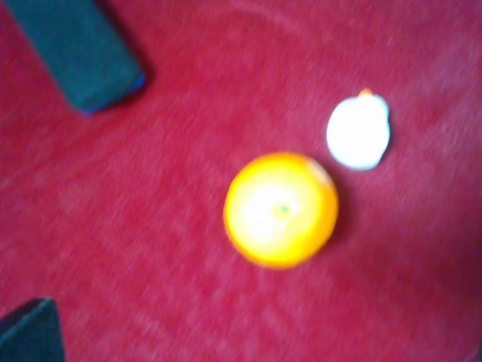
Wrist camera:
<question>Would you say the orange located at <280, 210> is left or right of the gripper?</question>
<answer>right</answer>
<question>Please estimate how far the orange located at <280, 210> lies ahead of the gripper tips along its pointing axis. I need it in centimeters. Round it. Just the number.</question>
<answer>18</answer>
